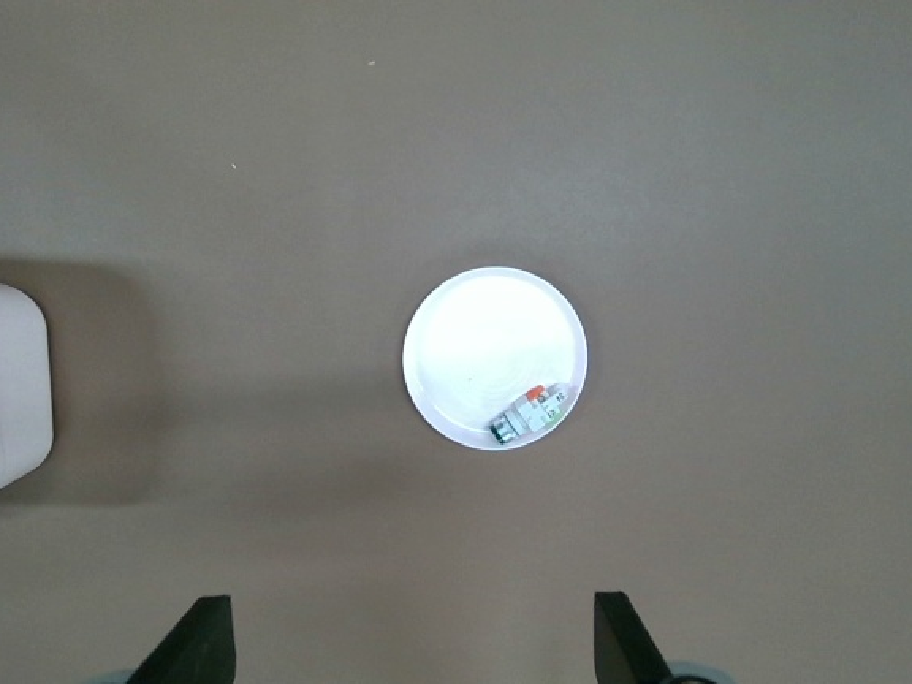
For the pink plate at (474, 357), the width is 185 mm.
